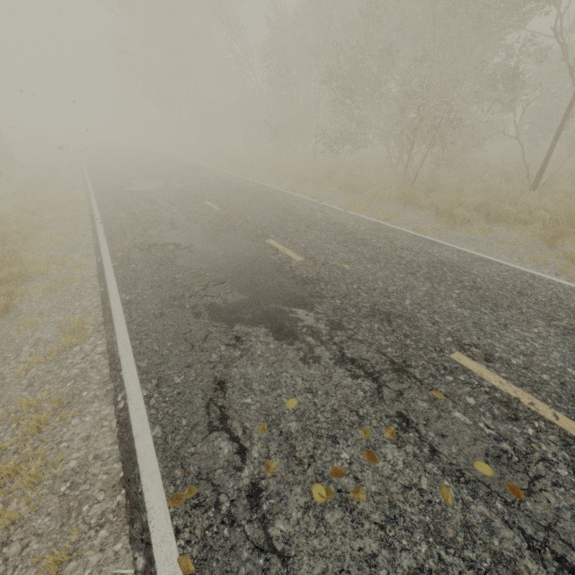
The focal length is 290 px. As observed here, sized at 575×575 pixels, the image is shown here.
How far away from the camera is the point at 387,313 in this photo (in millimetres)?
4531

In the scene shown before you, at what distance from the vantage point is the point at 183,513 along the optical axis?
7.93 ft

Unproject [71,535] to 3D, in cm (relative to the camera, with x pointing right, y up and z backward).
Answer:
(-180, -206, -239)

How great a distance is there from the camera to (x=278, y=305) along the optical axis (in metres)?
4.86

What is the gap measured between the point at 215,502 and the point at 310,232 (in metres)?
6.43

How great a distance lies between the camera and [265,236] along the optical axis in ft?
24.9

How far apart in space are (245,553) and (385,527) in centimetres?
109

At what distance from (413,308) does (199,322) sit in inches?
135

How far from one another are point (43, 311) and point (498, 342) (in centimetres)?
760

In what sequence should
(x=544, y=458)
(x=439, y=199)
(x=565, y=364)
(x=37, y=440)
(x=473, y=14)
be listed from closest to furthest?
(x=544, y=458) → (x=37, y=440) → (x=565, y=364) → (x=439, y=199) → (x=473, y=14)

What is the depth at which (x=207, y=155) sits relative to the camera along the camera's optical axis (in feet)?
83.5

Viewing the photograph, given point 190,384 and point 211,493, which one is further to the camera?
point 190,384

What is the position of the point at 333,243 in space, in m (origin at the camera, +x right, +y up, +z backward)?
(1.14, 1.07, -7.06)

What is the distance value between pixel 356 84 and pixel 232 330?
49.7 feet

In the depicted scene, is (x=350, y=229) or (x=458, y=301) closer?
(x=458, y=301)

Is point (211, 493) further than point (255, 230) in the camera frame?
No

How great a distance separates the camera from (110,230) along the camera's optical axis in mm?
8789

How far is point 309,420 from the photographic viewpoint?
9.97 feet

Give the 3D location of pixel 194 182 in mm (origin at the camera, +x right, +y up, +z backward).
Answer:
(-4652, 5236, -14383)

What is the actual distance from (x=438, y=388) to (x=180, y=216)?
8.90 meters

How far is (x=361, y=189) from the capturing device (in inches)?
489

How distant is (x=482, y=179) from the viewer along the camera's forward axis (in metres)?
12.1

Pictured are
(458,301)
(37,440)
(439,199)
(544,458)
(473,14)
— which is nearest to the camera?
(544,458)
